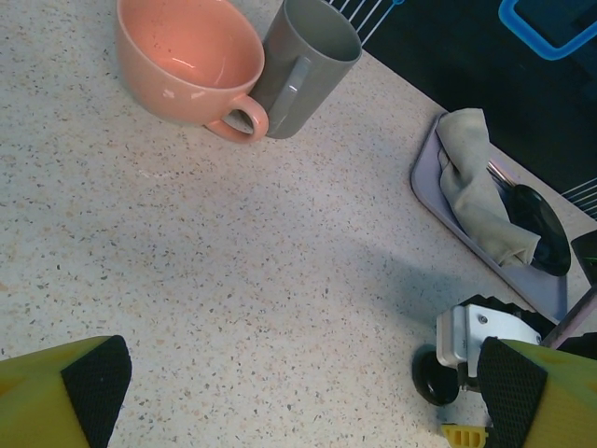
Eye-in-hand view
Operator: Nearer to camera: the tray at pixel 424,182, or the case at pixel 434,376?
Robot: the case
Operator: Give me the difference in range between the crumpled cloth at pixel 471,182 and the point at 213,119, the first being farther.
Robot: 6.4 inches
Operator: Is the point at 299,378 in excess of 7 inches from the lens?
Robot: yes
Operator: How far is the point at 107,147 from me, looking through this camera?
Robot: 11.5 inches
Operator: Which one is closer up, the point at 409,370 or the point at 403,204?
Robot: the point at 409,370
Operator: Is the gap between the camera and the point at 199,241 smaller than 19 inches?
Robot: yes
